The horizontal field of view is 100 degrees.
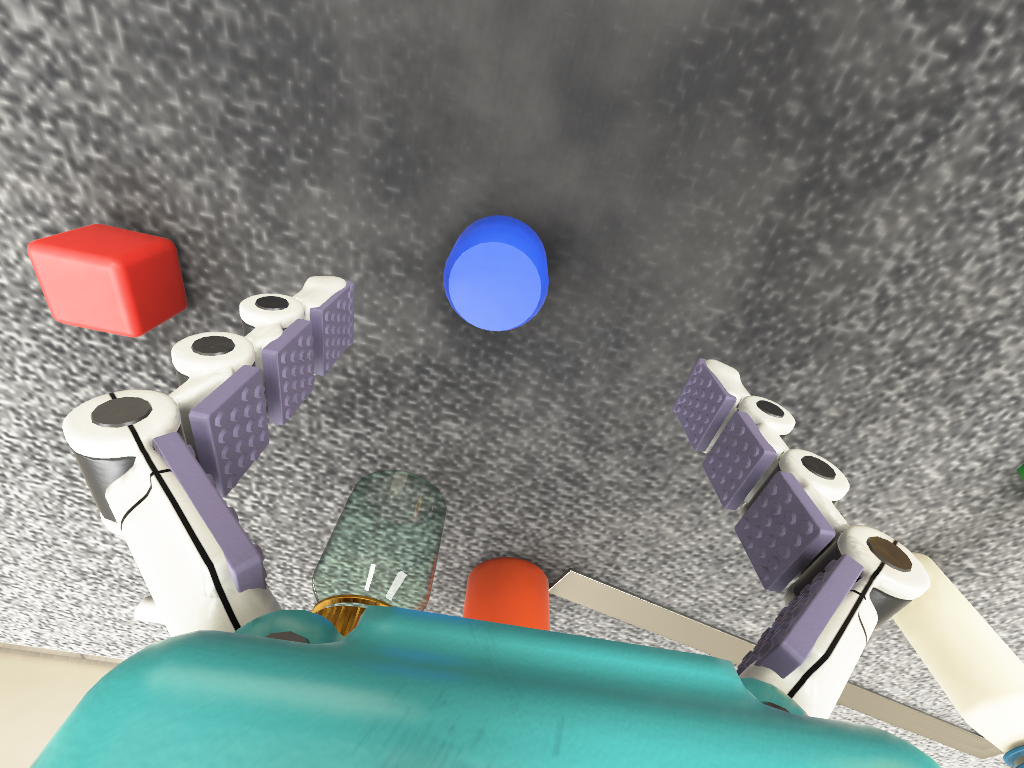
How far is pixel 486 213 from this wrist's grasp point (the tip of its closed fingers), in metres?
0.062

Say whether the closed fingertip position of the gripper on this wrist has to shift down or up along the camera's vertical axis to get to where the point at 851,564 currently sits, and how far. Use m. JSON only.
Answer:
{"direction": "down", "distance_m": 0.046}

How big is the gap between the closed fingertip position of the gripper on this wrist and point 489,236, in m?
0.042

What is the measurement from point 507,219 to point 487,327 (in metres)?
0.042

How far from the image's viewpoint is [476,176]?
0.540 ft

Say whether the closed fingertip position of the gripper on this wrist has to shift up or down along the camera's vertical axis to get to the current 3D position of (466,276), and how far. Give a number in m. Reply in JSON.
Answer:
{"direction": "up", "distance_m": 0.027}

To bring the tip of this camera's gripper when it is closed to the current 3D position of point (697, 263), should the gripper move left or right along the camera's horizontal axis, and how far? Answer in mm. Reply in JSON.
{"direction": "right", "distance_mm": 72}

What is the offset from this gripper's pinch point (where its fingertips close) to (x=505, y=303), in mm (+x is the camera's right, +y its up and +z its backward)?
(-7, 18, -13)

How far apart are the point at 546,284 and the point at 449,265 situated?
0.036 meters

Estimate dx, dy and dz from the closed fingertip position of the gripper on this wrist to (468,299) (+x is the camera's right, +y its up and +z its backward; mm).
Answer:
(-21, 20, -13)

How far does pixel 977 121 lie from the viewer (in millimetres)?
149

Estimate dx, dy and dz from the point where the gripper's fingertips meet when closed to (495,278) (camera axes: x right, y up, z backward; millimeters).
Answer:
(-10, 26, -8)

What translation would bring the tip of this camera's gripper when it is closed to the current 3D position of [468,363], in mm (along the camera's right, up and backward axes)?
(-25, -2, -60)

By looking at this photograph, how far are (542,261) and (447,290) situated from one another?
37mm

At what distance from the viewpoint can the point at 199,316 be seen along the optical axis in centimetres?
20.1

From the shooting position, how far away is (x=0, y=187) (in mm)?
173

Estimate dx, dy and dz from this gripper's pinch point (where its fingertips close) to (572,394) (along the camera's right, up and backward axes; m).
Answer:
(0.026, -0.017, -0.068)

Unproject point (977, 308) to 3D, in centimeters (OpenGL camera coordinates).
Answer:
(19.9, 3.2, -18.5)

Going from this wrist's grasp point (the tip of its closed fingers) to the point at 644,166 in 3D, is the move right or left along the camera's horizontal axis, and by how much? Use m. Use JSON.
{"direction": "right", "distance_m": 0.045}

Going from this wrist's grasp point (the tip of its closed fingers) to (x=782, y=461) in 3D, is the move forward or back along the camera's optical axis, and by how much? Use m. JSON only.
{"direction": "back", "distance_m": 0.041}
